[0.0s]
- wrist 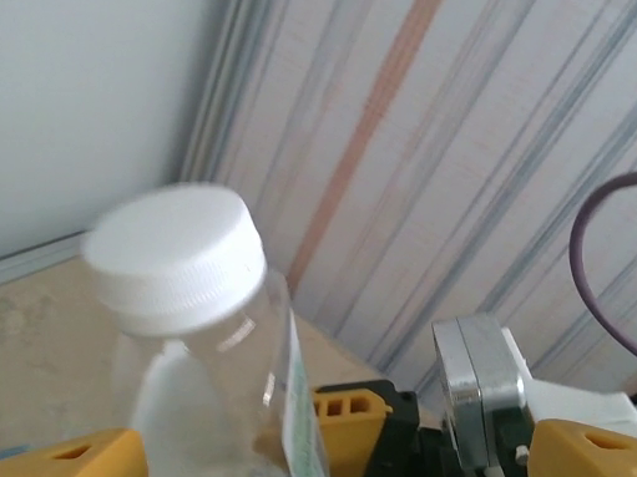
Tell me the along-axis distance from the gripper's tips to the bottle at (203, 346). approx. 1.0 in
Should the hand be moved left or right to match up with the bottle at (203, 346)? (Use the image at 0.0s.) left
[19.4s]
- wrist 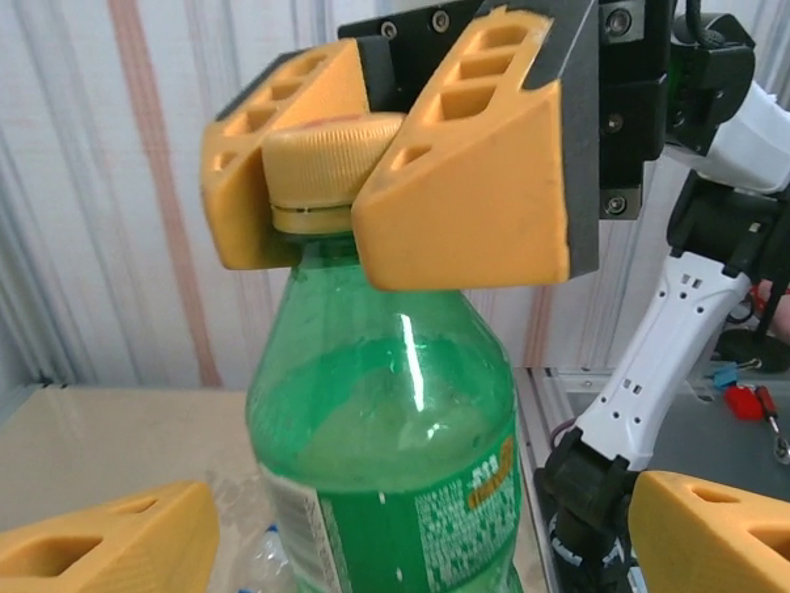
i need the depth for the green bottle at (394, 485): approx. 3.9 in
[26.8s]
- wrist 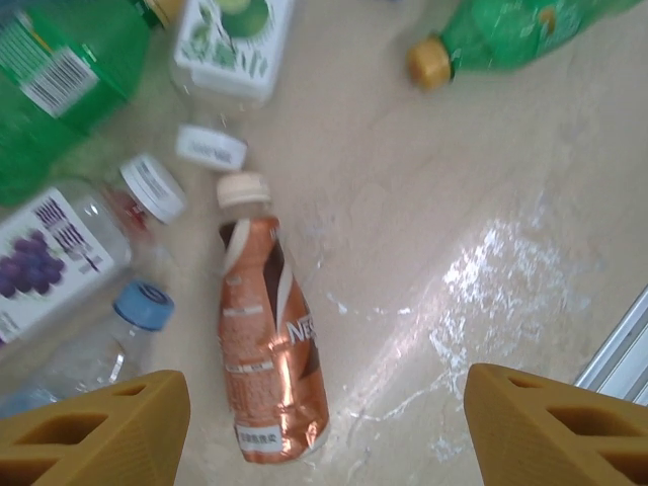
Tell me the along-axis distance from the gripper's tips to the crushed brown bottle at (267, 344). approx. 3.9 in
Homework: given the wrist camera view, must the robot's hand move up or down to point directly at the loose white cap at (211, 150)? up
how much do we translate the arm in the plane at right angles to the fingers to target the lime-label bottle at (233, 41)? left by 2.0 in, then up by 3.0 in
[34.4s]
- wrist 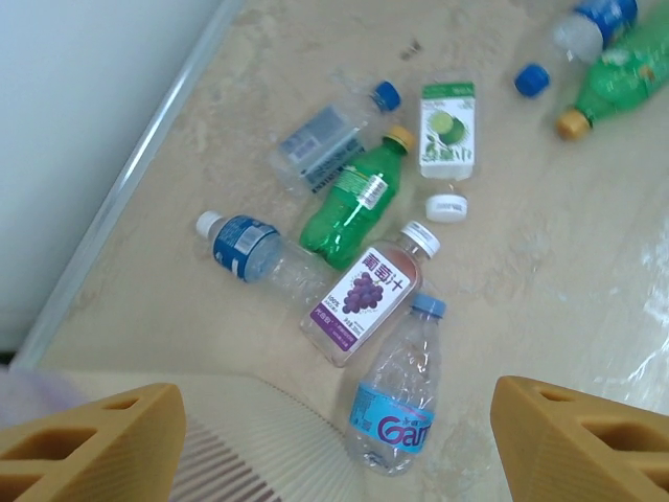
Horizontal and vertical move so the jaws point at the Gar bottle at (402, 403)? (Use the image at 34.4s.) right by 2.4 in, then down by 8.1 in
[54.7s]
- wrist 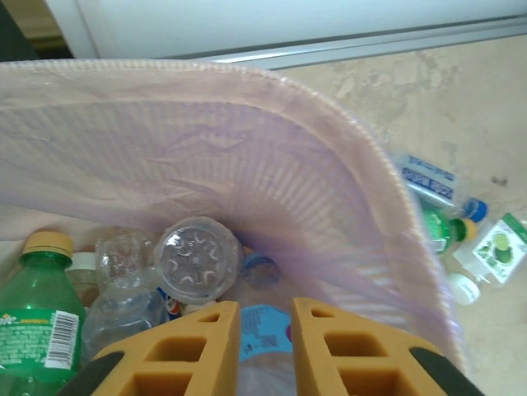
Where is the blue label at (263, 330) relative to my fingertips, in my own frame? right by 0.0 in, then down by 2.8 in, then forward by 2.2 in
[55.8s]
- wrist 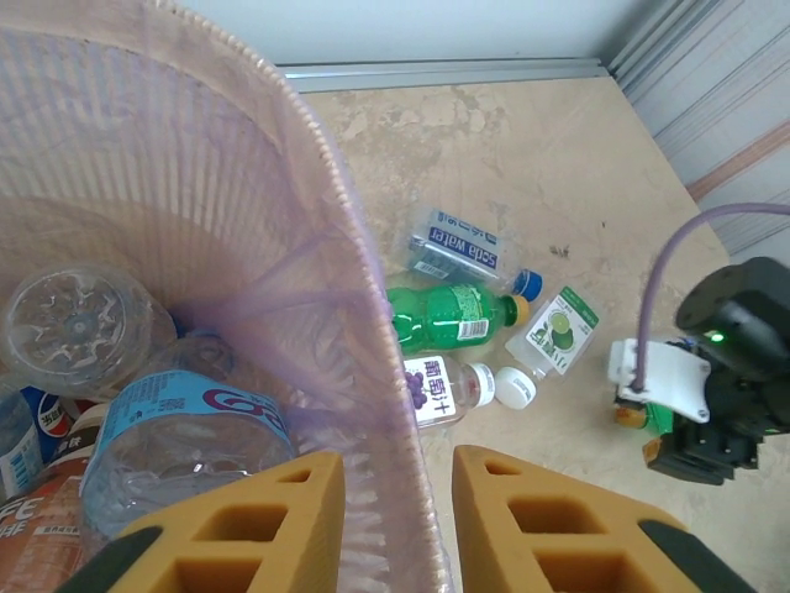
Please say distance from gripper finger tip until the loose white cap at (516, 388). approx. 14.7 in
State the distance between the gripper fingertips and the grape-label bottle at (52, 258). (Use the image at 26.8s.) approx. 7.5 in
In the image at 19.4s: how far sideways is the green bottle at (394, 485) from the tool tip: left by 0.2 in
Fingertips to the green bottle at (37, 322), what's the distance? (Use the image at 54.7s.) approx. 6.4 in
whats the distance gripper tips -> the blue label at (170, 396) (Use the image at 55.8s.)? approx. 4.4 in
